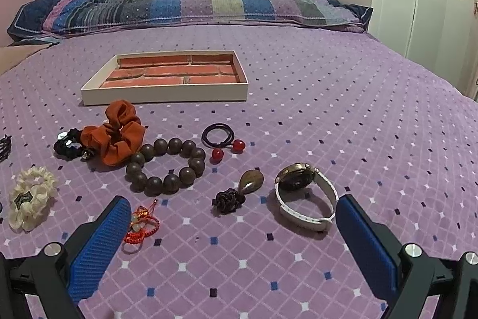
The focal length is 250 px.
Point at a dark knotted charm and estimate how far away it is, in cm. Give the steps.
Pixel: (227, 201)
Edges: (218, 210), (237, 191)
Span in pixels = sqrt((237 - 218)^2 + (210 - 191)^2) = 27 px
Actual span: about 2.8 cm
Depth = focal length * actual span / span in pixels = 250 * 2.8 / 27 = 25.9 cm
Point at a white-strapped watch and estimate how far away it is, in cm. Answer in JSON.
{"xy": [296, 176], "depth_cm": 25.8}
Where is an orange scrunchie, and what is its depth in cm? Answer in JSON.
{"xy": [111, 150], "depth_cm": 29.1}
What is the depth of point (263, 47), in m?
0.81
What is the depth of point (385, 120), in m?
0.43
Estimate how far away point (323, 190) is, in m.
0.26
